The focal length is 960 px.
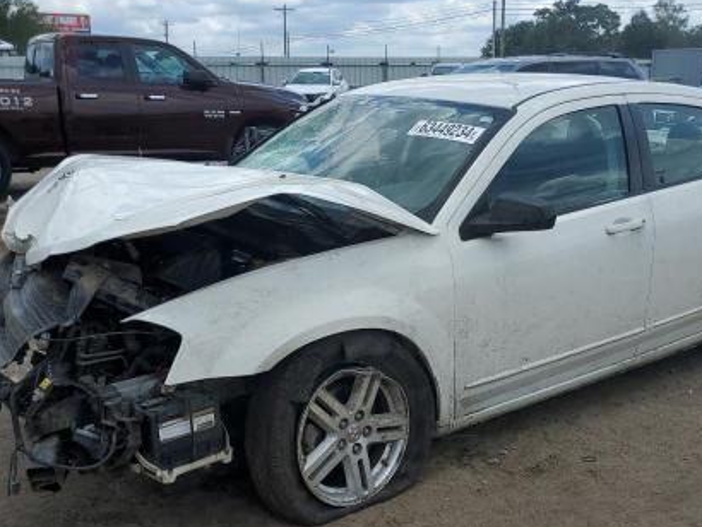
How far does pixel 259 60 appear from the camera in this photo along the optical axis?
42.8 meters

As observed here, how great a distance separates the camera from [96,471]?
3352mm

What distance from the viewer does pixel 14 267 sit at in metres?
4.53

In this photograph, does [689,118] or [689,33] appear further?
[689,33]

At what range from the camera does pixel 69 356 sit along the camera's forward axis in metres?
3.64

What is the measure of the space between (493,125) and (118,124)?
847cm

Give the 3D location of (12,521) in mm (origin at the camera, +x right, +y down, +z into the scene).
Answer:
(-1345, 1028, 3884)

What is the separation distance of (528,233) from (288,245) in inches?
41.5

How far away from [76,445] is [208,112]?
9.42 m

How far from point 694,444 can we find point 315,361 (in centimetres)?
205

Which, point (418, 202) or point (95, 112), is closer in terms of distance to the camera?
point (418, 202)

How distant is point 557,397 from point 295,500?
6.42ft

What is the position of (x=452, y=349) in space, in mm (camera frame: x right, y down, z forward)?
(424, 359, 3974)

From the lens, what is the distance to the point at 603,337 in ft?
14.9

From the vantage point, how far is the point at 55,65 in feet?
39.2

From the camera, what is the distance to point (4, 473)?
4323 millimetres

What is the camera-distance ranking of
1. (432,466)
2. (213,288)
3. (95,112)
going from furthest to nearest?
(95,112)
(432,466)
(213,288)

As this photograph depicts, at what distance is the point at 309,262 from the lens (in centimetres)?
371

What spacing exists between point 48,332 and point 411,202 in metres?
1.56

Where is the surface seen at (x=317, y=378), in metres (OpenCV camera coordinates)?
(-0.12, 0.43, 3.60)

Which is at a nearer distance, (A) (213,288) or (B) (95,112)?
(A) (213,288)

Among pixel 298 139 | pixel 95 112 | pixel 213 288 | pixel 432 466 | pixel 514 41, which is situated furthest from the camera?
pixel 514 41

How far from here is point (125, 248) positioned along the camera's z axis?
4178mm
